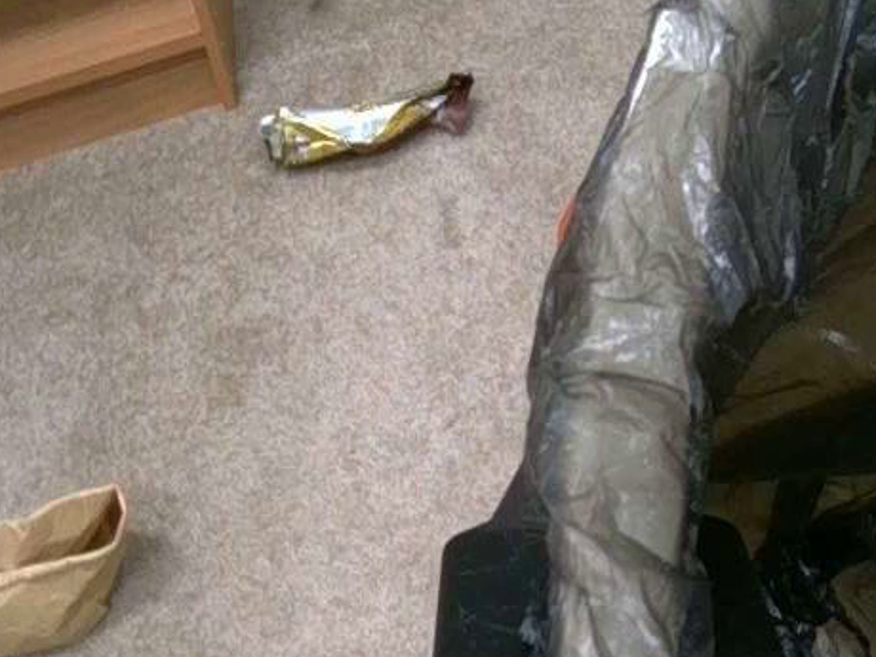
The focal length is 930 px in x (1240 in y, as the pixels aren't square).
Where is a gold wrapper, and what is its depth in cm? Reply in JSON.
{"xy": [299, 134], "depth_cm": 91.9}
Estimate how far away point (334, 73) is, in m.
1.00
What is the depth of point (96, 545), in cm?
67.4
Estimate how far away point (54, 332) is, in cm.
85.4
